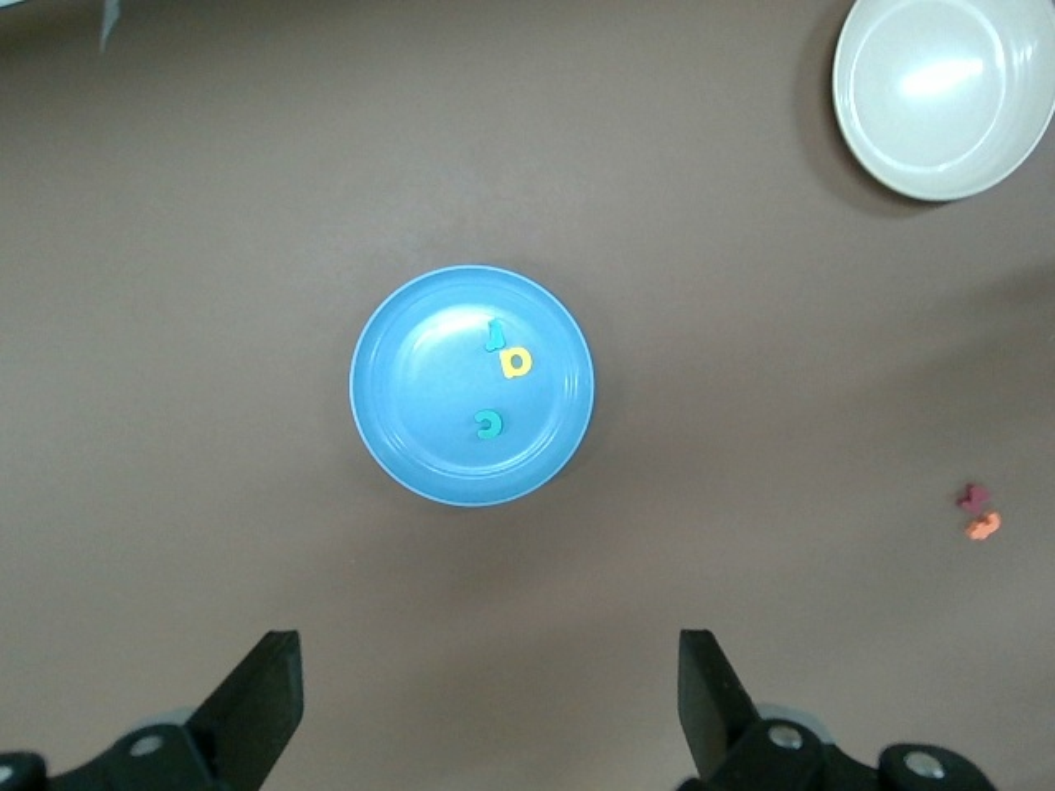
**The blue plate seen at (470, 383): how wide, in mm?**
200 millimetres

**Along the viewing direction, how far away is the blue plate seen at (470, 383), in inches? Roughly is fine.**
21 inches

